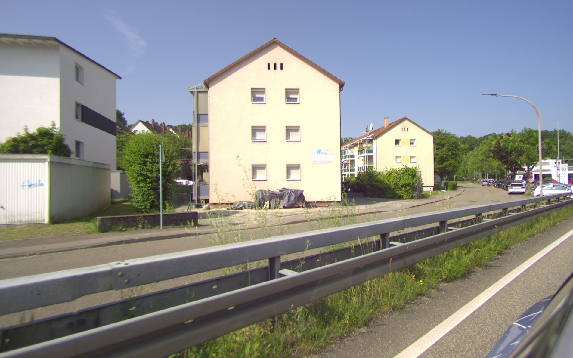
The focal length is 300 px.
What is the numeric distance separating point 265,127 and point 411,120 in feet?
113

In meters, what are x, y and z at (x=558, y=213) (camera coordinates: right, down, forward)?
(10.14, 1.22, 11.29)

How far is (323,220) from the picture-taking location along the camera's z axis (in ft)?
46.5

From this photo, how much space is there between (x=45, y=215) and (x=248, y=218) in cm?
783

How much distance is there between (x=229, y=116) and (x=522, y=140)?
121 ft

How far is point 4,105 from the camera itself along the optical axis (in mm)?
19196

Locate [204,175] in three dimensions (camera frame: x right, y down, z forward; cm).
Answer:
(-708, -26, 2583)

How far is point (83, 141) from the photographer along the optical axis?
2322 centimetres

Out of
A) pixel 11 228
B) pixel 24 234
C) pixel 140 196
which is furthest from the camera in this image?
pixel 140 196

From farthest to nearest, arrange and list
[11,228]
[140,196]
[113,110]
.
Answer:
[113,110], [140,196], [11,228]

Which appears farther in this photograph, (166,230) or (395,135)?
(395,135)

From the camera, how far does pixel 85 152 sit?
23.5 metres

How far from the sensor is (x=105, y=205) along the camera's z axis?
15.7m

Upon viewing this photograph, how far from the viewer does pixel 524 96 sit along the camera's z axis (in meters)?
16.7

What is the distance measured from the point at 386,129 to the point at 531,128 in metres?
17.6

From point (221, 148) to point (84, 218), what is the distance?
9.95m

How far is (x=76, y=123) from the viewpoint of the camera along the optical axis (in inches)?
869

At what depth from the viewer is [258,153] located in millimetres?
20898

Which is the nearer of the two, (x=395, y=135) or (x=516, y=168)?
(x=395, y=135)

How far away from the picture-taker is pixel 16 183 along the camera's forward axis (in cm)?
1050

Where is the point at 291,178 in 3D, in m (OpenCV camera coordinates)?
(0.36, -0.01, 21.06)

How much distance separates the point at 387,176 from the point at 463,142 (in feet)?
163

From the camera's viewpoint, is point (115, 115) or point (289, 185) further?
point (115, 115)
